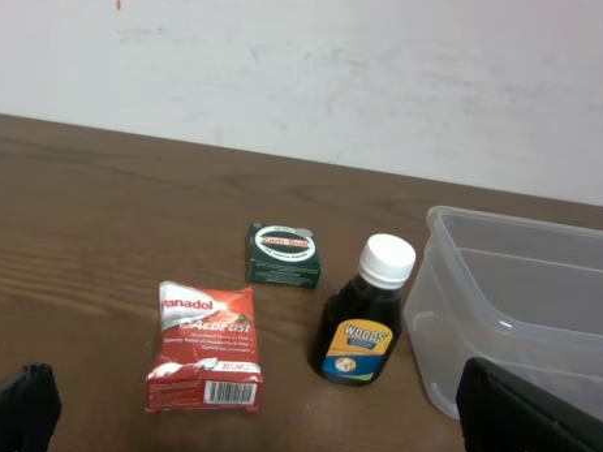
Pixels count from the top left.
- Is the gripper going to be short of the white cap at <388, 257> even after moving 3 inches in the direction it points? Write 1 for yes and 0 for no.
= 1
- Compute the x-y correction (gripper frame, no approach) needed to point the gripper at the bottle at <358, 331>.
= 2.7 inches right; 4.0 inches down
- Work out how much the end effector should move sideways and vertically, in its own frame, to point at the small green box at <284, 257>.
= 1.2 inches right; 4.3 inches down
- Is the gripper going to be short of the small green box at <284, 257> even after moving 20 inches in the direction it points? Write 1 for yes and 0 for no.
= 0
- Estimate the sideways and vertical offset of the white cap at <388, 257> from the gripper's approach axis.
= 3.1 inches right; 1.8 inches down
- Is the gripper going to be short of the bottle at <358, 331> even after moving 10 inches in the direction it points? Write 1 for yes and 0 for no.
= 0
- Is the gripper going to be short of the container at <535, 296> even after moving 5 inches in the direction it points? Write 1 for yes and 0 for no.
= 1
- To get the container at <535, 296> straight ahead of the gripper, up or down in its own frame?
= down
